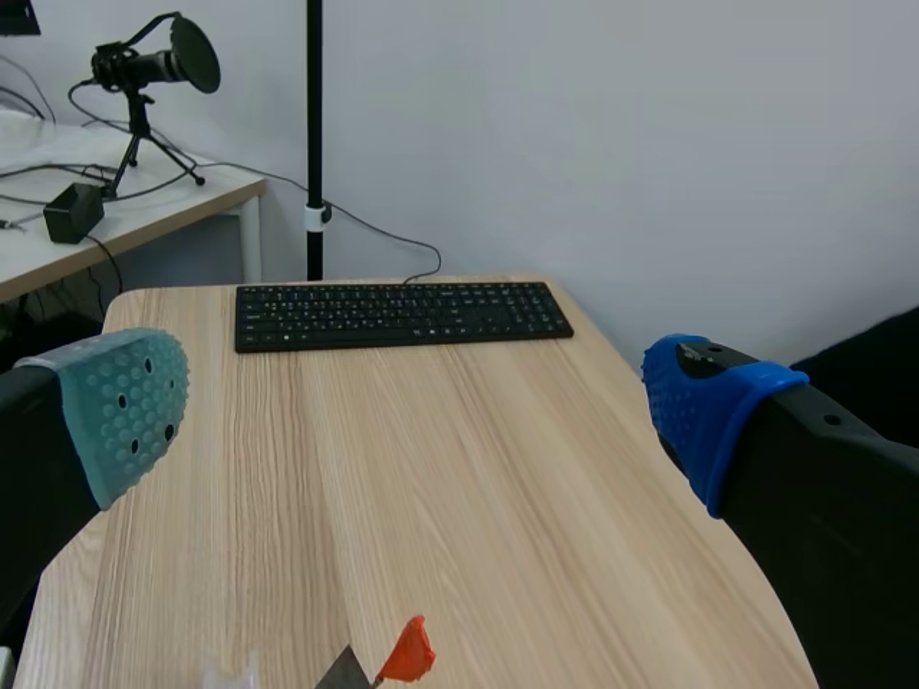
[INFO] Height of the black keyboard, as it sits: 0.6 in
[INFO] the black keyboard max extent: 15.9 in
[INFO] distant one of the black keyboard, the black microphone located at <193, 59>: The black microphone
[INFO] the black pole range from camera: 30.6 in
